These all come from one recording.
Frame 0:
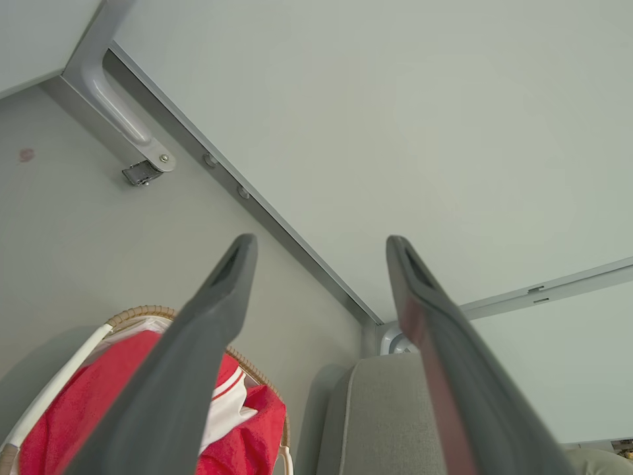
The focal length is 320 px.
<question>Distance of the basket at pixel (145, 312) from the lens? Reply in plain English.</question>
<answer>From the viewpoint of this photo, the basket at pixel (145, 312) is 35 cm away.</answer>
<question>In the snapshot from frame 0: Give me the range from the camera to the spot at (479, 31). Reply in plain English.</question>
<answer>Seen from the camera, the spot at (479, 31) lies at a depth of 44 cm.</answer>
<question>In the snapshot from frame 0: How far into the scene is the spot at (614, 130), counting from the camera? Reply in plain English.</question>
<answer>The spot at (614, 130) appears at a camera distance of 49 cm.</answer>
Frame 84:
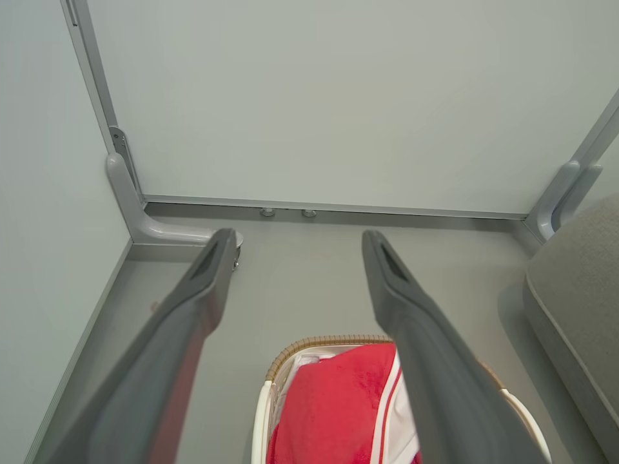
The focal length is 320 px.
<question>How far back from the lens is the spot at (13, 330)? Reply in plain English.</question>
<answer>The spot at (13, 330) appears at a camera distance of 29 cm.</answer>
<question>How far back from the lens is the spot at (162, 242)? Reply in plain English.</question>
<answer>The estimated depth of the spot at (162, 242) from the camera is 57 cm.</answer>
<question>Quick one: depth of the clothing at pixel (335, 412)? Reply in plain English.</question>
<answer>The clothing at pixel (335, 412) appears at a camera distance of 34 cm.</answer>
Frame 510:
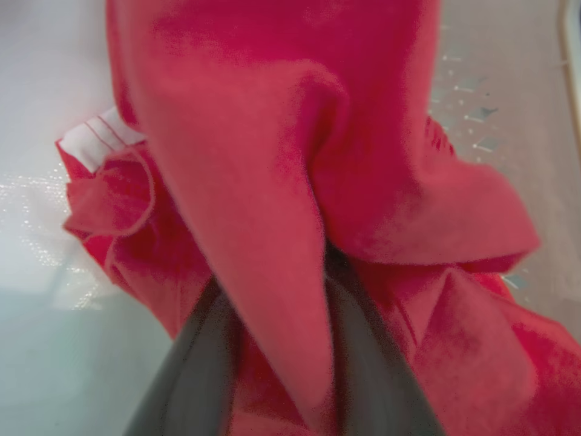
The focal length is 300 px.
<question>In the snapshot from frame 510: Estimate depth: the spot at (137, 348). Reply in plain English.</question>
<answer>Looking through the camera, the spot at (137, 348) is about 13 cm away.</answer>
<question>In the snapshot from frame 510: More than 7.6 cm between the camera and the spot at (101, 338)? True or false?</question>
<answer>True</answer>
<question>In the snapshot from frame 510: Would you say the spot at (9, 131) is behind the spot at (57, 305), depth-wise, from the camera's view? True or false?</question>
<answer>False</answer>
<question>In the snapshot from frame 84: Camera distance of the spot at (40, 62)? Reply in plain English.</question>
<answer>The camera depth at the spot at (40, 62) is 30 cm.</answer>
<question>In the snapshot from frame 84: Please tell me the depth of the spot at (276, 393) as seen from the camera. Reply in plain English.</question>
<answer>In camera coordinates, the spot at (276, 393) has a depth of 38 cm.</answer>
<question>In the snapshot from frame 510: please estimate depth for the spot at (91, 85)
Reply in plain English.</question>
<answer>The distance from the camera to the spot at (91, 85) comes out to 10 cm.</answer>
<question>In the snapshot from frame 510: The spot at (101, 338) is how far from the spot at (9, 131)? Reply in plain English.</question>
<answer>Taking depth into account, the spot at (9, 131) and the spot at (101, 338) are 9 cm apart.</answer>
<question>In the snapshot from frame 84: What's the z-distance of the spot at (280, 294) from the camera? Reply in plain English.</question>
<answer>The spot at (280, 294) sits 62 cm from the camera.</answer>
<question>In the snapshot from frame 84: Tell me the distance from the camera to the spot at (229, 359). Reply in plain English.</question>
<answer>The camera depth at the spot at (229, 359) is 52 cm.</answer>
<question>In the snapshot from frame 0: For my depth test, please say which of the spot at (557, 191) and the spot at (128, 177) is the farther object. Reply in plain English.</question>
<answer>Ranking the spot at (557, 191) and the spot at (128, 177) by depth, the farther comes out as the spot at (557, 191).</answer>
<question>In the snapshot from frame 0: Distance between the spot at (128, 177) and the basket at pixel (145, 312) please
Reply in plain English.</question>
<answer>From the spot at (128, 177) to the basket at pixel (145, 312) it is 26 cm.</answer>
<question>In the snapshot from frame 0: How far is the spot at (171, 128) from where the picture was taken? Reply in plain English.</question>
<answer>The spot at (171, 128) is at a depth of 67 cm.</answer>
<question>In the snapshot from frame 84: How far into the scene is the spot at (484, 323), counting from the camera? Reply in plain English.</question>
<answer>Looking through the camera, the spot at (484, 323) is about 64 cm away.</answer>
